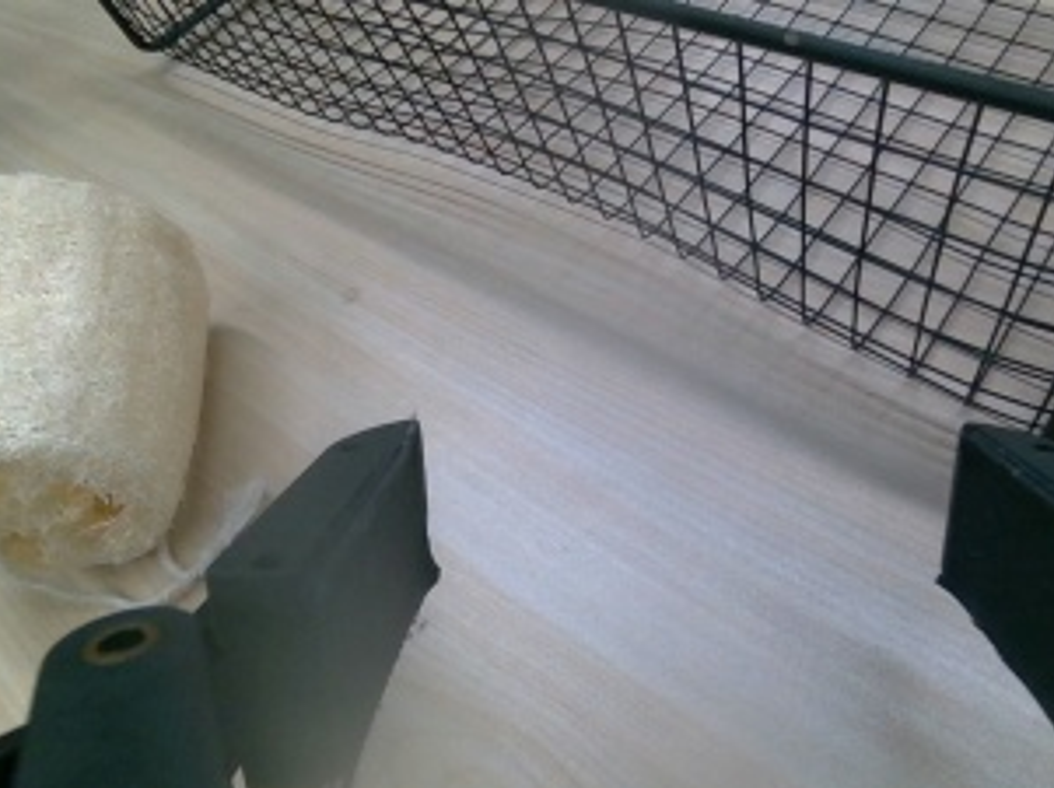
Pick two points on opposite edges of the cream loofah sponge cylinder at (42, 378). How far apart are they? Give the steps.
Actual size ~ 9.0 cm
Edge pixels: (42, 176), (42, 569)
Apparent size = 569 - 176 = 393 px
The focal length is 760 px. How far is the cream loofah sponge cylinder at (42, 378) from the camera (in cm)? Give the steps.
Depth = focal length * actual size / apparent size = 760 * 9.0 / 393 = 17.4 cm
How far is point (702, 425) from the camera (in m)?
0.173
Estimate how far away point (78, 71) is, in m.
0.330
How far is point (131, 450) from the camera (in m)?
0.155
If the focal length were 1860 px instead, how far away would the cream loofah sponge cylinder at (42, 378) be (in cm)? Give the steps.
Depth = focal length * actual size / apparent size = 1860 * 9.0 / 393 = 42.6 cm
